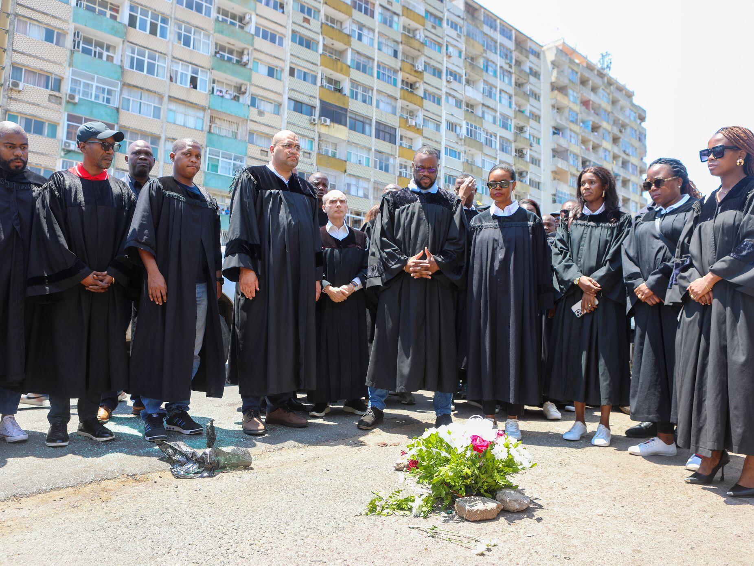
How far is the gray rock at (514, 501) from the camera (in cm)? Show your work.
Edges: (496, 495), (528, 505)
Real span ≈ 19.6 cm
Span in pixels = √((528 − 496)² + (505 − 495)²) = 34 px
Focal length ≈ 580 px
Depth = focal length × real span / span in pixels = 580 × 19.6 / 34 = 334.4 cm
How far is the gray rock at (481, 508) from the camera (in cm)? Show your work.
Edges: (454, 508), (502, 508)
Real span ≈ 26.2 cm
Span in pixels = 502 − 454 = 48 px
Depth = focal length × real span / span in pixels = 580 × 26.2 / 48 = 316.6 cm
